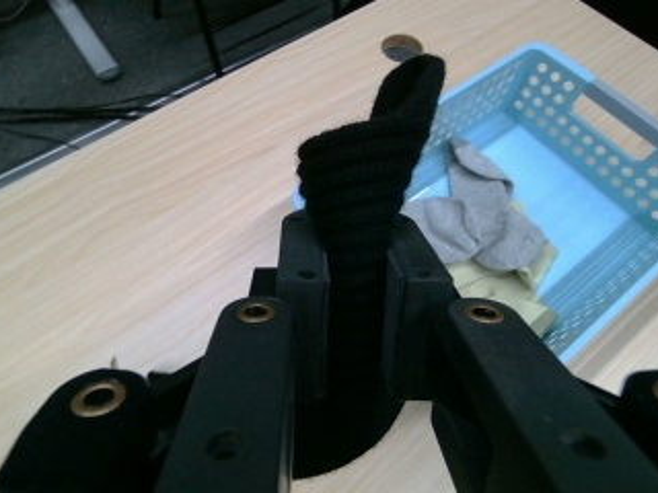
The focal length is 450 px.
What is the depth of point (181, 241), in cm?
40.8
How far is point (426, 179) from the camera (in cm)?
43.9
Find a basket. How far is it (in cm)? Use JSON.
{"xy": [622, 208], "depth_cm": 42.7}
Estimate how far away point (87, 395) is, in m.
0.060
